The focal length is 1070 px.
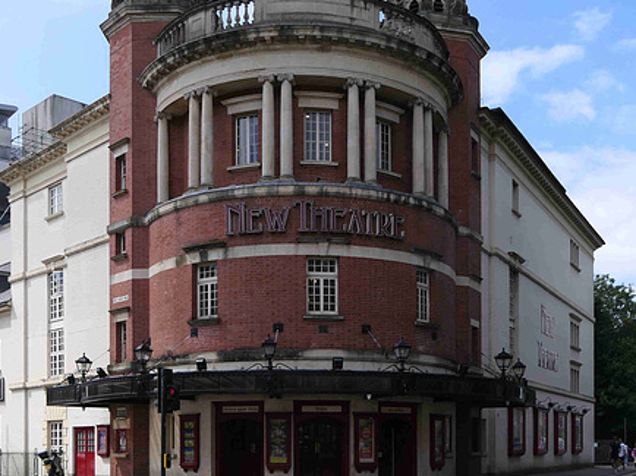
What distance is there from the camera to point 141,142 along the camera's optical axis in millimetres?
37734

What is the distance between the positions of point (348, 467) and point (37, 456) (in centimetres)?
1883

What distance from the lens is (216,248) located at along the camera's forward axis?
109 ft

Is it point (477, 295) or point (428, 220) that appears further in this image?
point (477, 295)

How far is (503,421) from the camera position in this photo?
45.7 meters

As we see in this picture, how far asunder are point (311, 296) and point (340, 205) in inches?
115

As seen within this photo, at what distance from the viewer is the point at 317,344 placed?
32.4 metres

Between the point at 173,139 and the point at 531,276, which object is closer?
the point at 173,139

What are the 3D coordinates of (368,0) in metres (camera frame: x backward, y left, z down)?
(-34.37, -1.64, -7.71)

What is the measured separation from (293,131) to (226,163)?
2511 millimetres

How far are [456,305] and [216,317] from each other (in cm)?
1099

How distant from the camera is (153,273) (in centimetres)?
3622

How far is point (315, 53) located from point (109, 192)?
1143 centimetres

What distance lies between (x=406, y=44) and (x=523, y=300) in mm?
19669

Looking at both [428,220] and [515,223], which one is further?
[515,223]

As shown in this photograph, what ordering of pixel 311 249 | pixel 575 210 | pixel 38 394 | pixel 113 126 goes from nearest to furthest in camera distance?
pixel 311 249 → pixel 113 126 → pixel 38 394 → pixel 575 210

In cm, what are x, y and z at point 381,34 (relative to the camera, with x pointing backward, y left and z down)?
(-3370, -203, -647)

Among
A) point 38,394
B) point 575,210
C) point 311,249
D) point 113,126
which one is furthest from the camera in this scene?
point 575,210

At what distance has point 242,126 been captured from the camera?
3474 cm

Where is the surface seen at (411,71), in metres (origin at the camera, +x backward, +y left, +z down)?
(-35.33, -3.10, -5.56)

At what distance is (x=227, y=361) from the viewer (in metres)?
32.5

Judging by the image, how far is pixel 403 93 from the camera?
35.1 metres

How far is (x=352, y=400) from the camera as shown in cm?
3253
